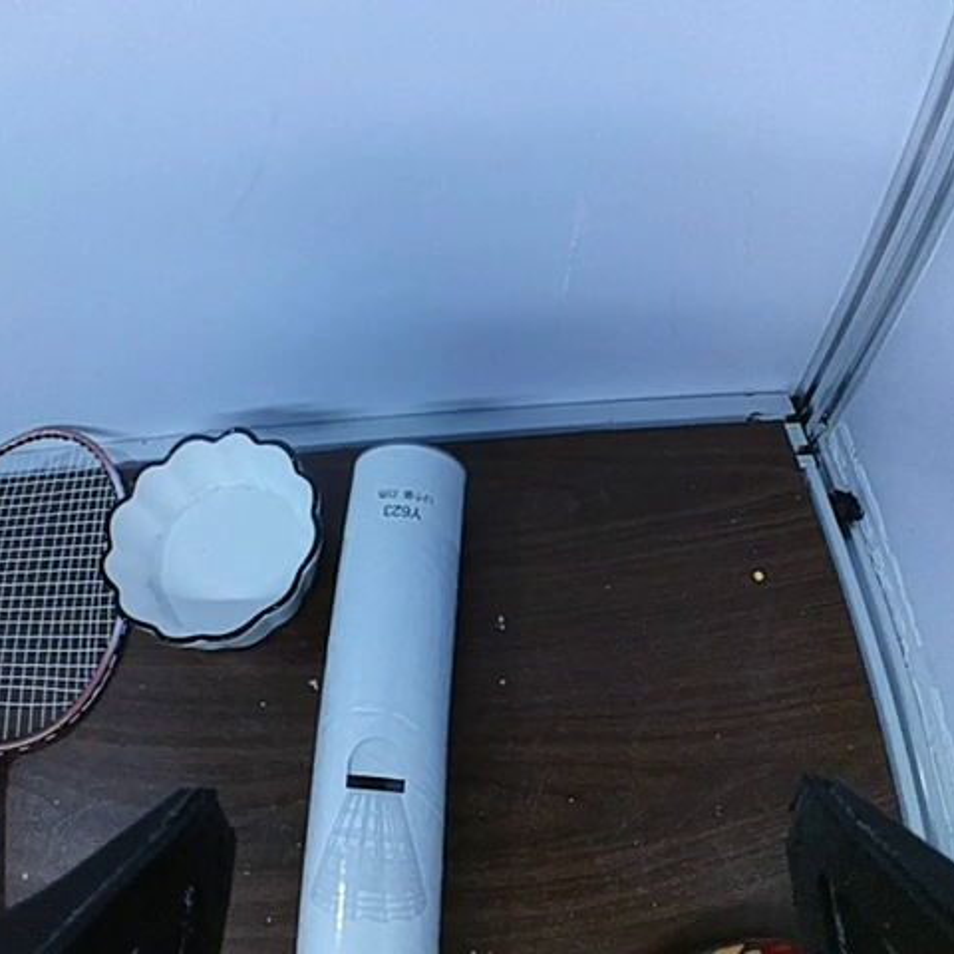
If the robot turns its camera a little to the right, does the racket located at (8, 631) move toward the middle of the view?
No.
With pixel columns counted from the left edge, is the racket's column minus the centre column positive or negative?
Negative.
